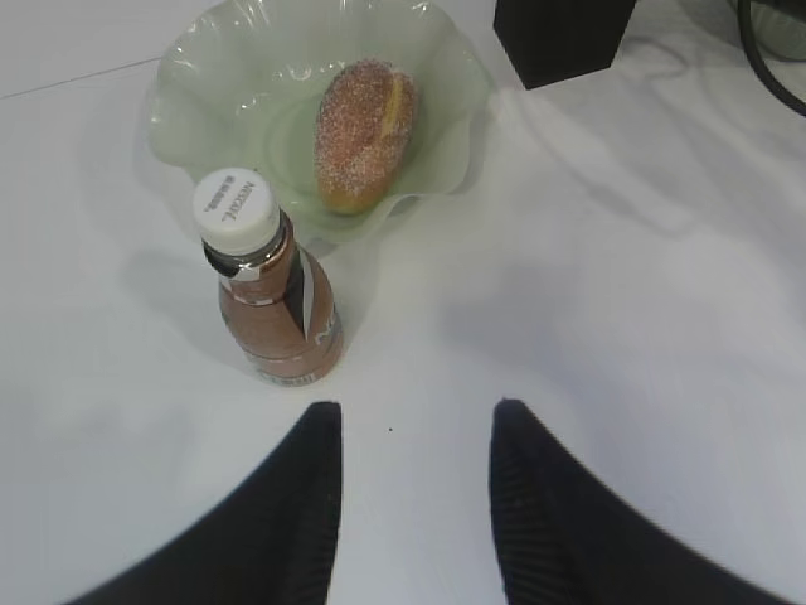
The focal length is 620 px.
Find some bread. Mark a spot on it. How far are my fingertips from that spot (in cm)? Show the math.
Where the fingertips would meet: at (415, 445), depth ≈ 12.0 cm
Bread: at (365, 126), depth ≈ 38.2 cm
Forward = object depth - fingertip depth = 38.2 - 12.0 = 26.2 cm
Right of the fingertips ≈ -2.6 cm
Down from the fingertips ≈ -12.8 cm
Straight-line distance = sqrt(forward^2 + right^2 + down^2) = sqrt(26.2^2 + (-2.6)^2 + (-12.8)^2) = 29.3 cm
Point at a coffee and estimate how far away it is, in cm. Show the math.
Pixel: (267, 284)
Opposite edges: (218, 299), (309, 254)
Size in the image = sqrt((309 - 218)^2 + (299 - 254)^2) = 102 px
Real size ≈ 4.6 cm
Distance = focal length * real size / size in the image = 620 * 4.6 / 102 = 28.0 cm
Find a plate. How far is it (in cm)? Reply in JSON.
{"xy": [188, 121], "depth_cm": 40.6}
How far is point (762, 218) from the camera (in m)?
0.418
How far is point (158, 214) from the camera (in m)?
0.424
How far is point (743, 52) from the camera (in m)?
0.485
